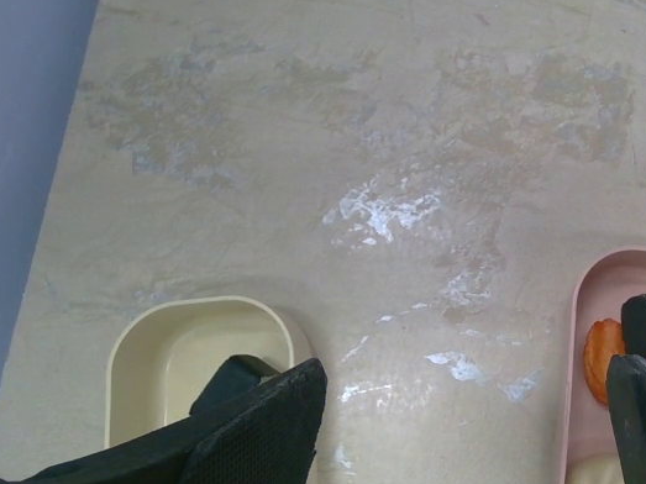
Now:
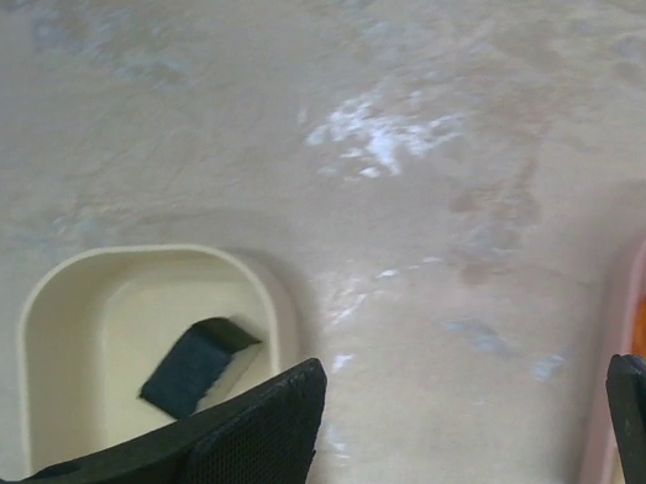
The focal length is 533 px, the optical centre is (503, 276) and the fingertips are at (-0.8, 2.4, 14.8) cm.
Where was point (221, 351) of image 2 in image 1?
[252, 375]
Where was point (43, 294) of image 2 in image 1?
[127, 339]
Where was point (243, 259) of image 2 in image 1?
[273, 309]
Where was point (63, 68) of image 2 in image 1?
[150, 184]
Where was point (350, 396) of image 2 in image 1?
[356, 421]
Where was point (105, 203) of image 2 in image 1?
[173, 277]
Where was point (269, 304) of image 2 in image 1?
[290, 338]
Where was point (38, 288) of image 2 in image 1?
[121, 338]
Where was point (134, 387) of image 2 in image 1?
[185, 409]
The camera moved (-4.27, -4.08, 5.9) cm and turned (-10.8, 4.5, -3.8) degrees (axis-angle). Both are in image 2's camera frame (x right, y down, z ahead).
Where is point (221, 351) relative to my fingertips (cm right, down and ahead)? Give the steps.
Match in image 1: (252, 375)
Lens distortion: small
Corrected for the turn = (252, 375) rotated by (10.8, -4.5, 3.8) degrees = (200, 257)
Shift in y = 257 - 351 = -94 px
Pixels from centre = 257 - 276 = -19 px
Depth = (focal length * move down - pixels from centre * move ahead) / shift = (533 * (-4.08) - (-19) * 5.9) / (-94) = (-2174.64 - (-112.1)) / (-94) = -2062.54 / (-94) = 21.9 cm
Right of the camera = (x - centre x) * depth / focal length = (221 - 503) * 21.9 / 533 = -11.6 cm
Down from the camera = (y - centre y) * depth / focal length = (351 - 276) * 21.9 / 533 = 3.1 cm
From the fingertips = (right, down, depth) - fingertips = (-11.6, 3.1, 21.9) - (-0.8, 2.4, 14.8) = (-10.8, 0.7, 7.1) cm
Is that point where the fingertips would close? no
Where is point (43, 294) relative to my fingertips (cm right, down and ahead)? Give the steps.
Match in image 1: (127, 339)
Lens distortion: small
Corrected for the turn = (127, 339) rotated by (10.8, -4.5, 3.8) degrees = (60, 211)
Shift in y = 211 - 294 = -83 px
Pixels from centre = 211 - 276 = -65 px
Depth = (focal length * move down - pixels from centre * move ahead) / shift = (533 * (-4.08) - (-65) * 5.9) / (-83) = (-2174.64 - (-383.5)) / (-83) = -1791.14 / (-83) = 21.6 cm
Right of the camera ~ -18.9 cm
Down from the camera ~ 0.8 cm
From the fingertips = (right, down, depth) - fingertips = (-18.9, 0.8, 21.6) - (-0.8, 2.4, 14.8) = (-18.1, -1.6, 6.8) cm
Is that point where the fingertips would close? no
